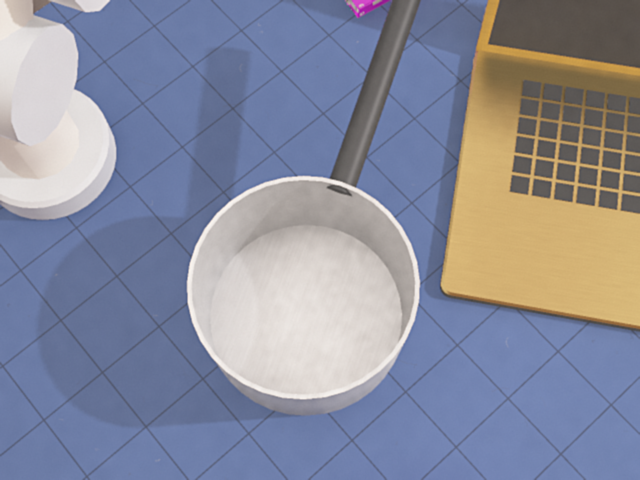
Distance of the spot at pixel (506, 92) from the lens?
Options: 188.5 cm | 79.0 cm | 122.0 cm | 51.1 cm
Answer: 79.0 cm
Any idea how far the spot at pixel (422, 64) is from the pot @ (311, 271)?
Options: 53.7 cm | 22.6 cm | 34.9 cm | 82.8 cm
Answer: 22.6 cm
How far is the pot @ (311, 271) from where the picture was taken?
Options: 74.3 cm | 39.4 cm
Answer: 74.3 cm
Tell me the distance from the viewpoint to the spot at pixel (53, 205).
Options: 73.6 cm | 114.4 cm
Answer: 73.6 cm
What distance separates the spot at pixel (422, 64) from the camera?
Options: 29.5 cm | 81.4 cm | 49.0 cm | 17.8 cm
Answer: 81.4 cm
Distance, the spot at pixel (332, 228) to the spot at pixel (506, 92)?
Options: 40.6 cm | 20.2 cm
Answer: 20.2 cm
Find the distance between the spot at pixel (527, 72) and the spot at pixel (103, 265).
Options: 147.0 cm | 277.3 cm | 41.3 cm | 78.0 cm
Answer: 41.3 cm
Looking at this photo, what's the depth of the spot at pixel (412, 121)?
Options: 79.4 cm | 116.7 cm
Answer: 79.4 cm
